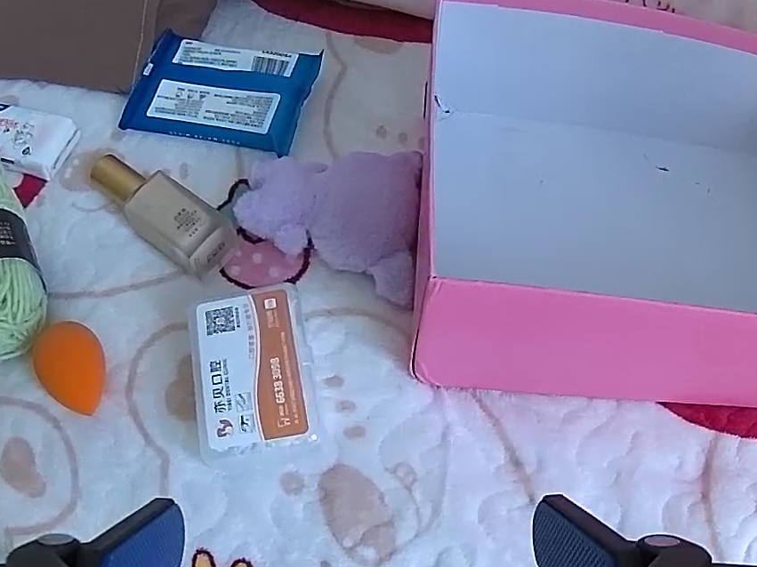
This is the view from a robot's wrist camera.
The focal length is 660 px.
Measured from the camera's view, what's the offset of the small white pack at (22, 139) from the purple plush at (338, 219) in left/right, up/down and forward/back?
8.6 inches left; 3.0 inches up; 1.8 inches forward.
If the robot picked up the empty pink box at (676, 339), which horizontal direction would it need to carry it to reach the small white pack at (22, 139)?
Left.
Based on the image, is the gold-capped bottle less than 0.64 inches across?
Nope.
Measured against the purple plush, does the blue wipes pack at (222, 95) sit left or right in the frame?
Left.
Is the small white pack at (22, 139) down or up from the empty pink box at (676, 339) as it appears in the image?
Up.
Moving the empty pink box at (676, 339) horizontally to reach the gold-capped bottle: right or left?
Left.
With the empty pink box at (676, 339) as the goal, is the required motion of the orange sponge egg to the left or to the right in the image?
Right.
